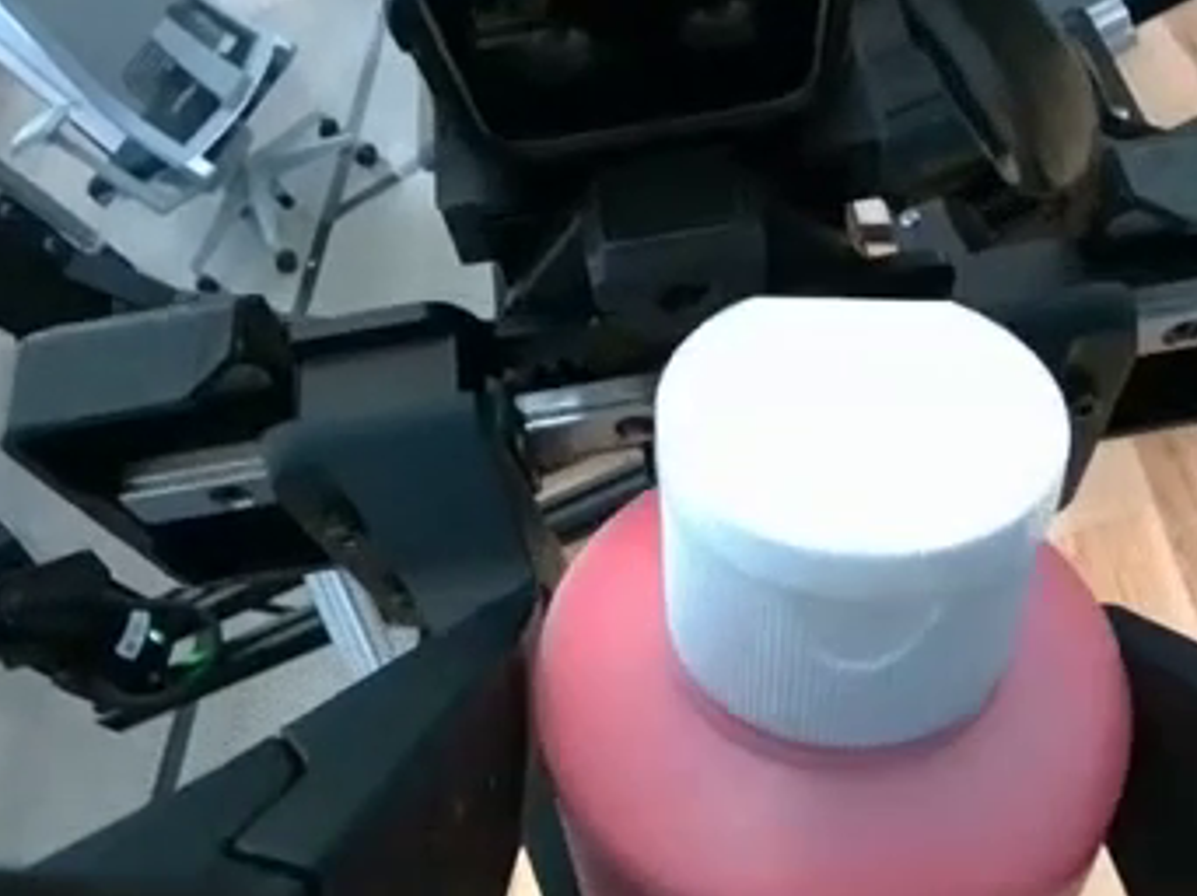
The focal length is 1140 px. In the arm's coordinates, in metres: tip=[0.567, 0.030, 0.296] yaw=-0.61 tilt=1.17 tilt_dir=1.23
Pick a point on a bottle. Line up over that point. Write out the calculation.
Bottle: at (827, 691)
Where the gripper would land: (809, 646)
Gap right in the picture ≈ 0.012 m
Gap up in the picture ≈ -0.020 m
Picture right, in the arm's axes = (cos(yaw), sin(yaw)) = (cos(-0.61), sin(-0.61)) = (0.820, -0.573)
Picture up, in the arm's axes = (-sin(yaw), cos(yaw)) = (0.573, 0.820)
Move = gap right × picture right + gap up × picture up = 0.012 × (0.820, -0.573) + (-0.020) × (0.573, 0.820) = (-0.002, -0.023) m
New position = tip + move = (0.567, 0.030) + (-0.002, -0.023) = (0.565, 0.007) m
Distance to move = √((-0.002)² + (-0.023)²) = 0.023 m
Lined up to begin with (within 0.02 m)? 0.023 ≥ 0.02, so no
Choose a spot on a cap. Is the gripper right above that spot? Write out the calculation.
Cap: at (859, 414)
Where the gripper would land: (809, 646)
Gap right in the picture ≈ 0.022 m
Gap up in the picture ≈ -0.008 m (as if seen from straight overhead; perspective puts the point's pixel above the landing spot)
Picture right, in the arm's axes = (cos(yaw), sin(yaw)) = (cos(-0.61), sin(-0.61)) = (0.820, -0.573)
Picture up, in the arm's axes = (-sin(yaw), cos(yaw)) = (0.573, 0.820)
Move = gap right × picture right + gap up × picture up = 0.022 × (0.820, -0.573) + (-0.008) × (0.573, 0.820) = (0.013, -0.019) m
New position = tip + move = (0.567, 0.030) + (0.013, -0.019) = (0.580, 0.011) m
Distance to move = √(0.013² + (-0.019)²) = 0.023 m
Lined up (within 0.02 m)? 0.023 ≥ 0.02, so no
